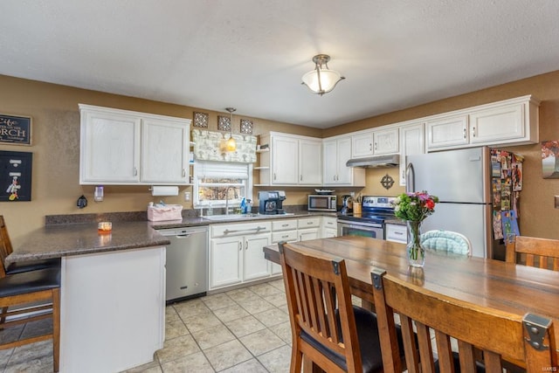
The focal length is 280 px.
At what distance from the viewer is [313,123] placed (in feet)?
15.9

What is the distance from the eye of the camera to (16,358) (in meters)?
2.10

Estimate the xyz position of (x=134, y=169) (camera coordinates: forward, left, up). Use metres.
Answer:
(3.18, 1.65, 0.19)

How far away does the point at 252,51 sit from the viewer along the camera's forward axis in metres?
2.35

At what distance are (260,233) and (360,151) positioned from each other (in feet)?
6.33

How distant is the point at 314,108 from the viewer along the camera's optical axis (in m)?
3.96

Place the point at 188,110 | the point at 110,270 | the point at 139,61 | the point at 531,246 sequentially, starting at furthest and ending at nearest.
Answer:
the point at 188,110
the point at 139,61
the point at 110,270
the point at 531,246

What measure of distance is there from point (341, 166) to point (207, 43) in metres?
2.88

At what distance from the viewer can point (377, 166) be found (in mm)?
4121

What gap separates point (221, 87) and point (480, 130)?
2.84 meters

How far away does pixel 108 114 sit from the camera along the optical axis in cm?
303

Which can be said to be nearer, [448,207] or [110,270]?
[110,270]

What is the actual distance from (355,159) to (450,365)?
144 inches

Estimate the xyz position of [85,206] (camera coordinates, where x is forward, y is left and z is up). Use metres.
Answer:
(3.15, 2.18, -0.23)

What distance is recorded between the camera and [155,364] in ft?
6.75

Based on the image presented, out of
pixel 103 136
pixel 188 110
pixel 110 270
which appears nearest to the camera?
pixel 110 270

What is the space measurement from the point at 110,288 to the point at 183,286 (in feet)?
4.08

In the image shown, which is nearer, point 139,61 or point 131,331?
point 131,331

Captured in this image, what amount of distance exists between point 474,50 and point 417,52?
450 mm

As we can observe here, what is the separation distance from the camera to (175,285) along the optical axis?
308 centimetres

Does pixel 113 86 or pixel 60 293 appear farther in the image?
pixel 113 86

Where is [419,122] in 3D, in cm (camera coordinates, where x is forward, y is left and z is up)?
(350, -175, 80)

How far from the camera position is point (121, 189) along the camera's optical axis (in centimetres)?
337
